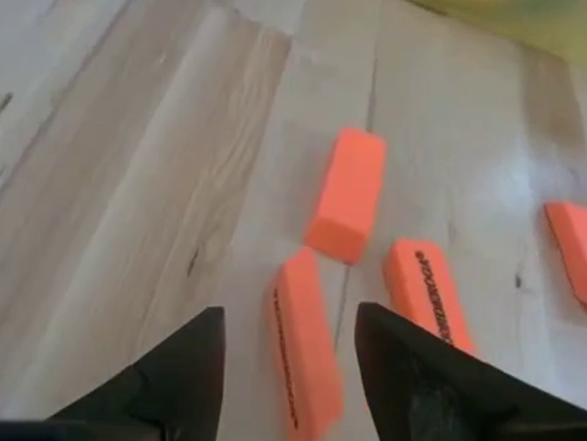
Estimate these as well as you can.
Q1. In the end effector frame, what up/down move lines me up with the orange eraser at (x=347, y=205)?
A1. Offset is 0.9 centimetres up.

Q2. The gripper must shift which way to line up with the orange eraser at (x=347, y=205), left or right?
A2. Right!

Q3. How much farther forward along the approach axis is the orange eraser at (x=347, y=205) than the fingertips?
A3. The orange eraser at (x=347, y=205) is 7.6 centimetres ahead.

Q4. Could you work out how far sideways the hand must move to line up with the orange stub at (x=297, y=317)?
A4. For the orange stub at (x=297, y=317): 0.3 centimetres to the right.

